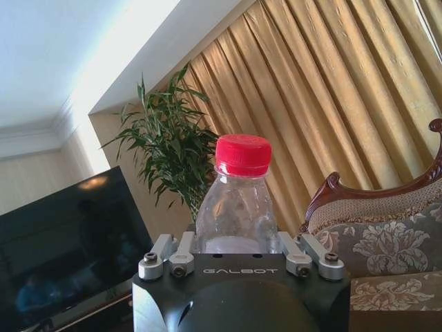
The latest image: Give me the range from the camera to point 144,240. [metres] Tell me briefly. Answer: Looks like 2.34 m.
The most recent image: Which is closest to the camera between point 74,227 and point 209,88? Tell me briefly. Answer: point 74,227
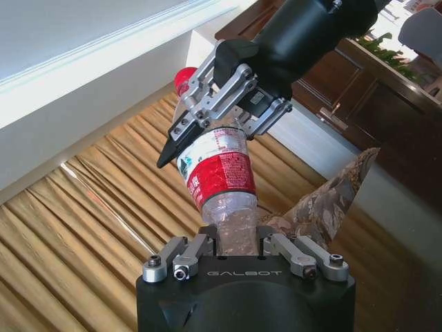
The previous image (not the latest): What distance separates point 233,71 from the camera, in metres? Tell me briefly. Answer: 2.47 m, roughly.
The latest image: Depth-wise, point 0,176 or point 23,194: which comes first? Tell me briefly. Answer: Point 0,176, it seems.
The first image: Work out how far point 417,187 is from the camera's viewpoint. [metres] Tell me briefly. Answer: It's 1.36 m away.
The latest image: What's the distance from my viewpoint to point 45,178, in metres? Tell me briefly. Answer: That's 2.19 m.
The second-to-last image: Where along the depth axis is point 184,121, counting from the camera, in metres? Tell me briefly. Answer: That's 2.23 m.
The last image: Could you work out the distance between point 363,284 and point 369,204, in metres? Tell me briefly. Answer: About 0.80 m, straight-line.
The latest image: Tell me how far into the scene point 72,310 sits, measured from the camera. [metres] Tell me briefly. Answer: Roughly 1.82 m from the viewpoint.
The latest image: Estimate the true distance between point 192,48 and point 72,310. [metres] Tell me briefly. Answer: Around 2.26 m, point to point.
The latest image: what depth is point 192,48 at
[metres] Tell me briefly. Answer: It's 2.43 m away.
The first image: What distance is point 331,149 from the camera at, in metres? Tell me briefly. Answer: About 2.11 m.
